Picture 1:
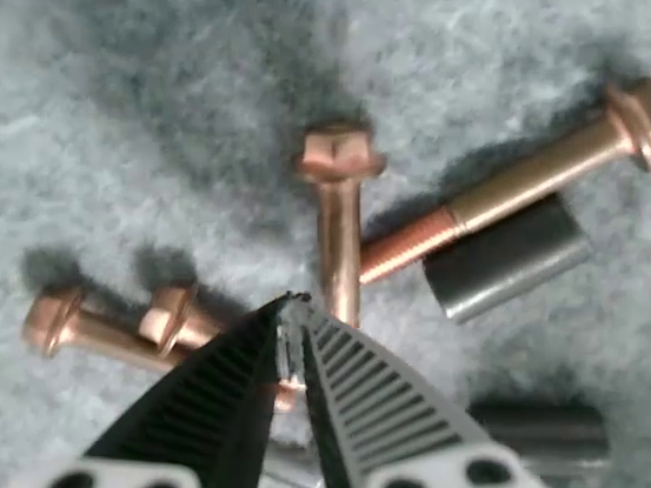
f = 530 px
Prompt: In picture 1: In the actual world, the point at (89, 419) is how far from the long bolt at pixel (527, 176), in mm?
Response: I get 141 mm.

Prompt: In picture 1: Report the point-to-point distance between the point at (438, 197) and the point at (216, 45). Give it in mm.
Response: Just about 60 mm.

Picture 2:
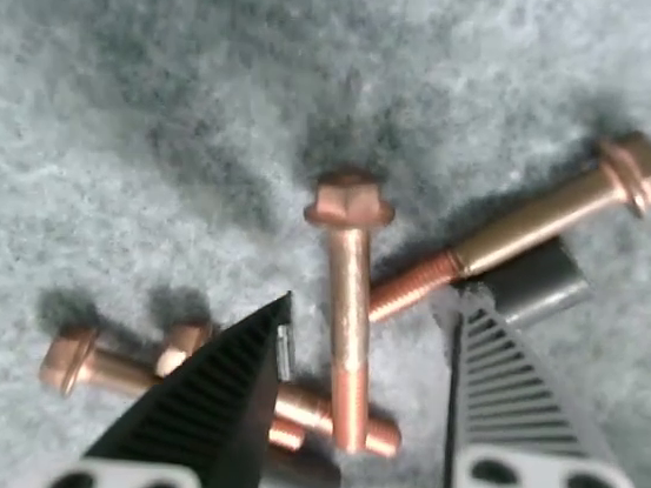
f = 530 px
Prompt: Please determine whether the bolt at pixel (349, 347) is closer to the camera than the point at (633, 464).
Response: yes

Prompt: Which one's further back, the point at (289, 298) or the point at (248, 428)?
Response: The point at (289, 298) is the farther one.

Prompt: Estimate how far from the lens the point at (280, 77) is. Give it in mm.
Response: 114 mm or so.

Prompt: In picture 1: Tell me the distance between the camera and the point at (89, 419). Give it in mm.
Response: Close to 161 mm.

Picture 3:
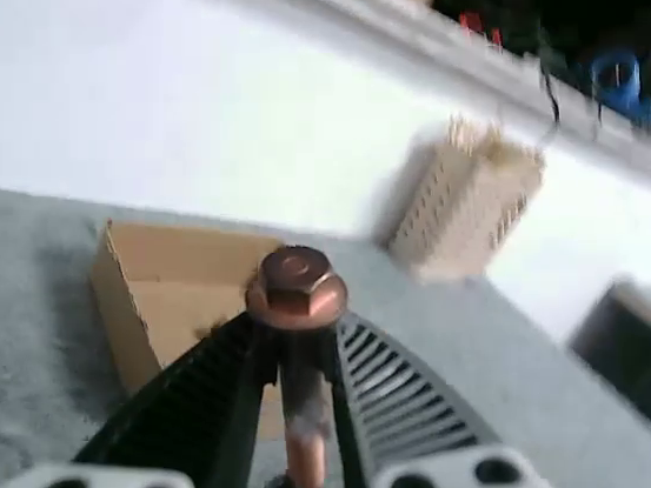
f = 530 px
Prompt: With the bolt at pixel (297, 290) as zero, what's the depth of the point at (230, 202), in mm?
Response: About 443 mm further away.

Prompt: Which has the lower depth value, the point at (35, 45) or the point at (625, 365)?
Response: It looks like the point at (35, 45) is nearer.

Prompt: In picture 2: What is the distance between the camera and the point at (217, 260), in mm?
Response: Maybe 134 mm.

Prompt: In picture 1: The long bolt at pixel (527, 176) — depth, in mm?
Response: Looks like 115 mm.

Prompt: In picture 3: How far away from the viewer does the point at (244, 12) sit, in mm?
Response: Its depth is about 445 mm.

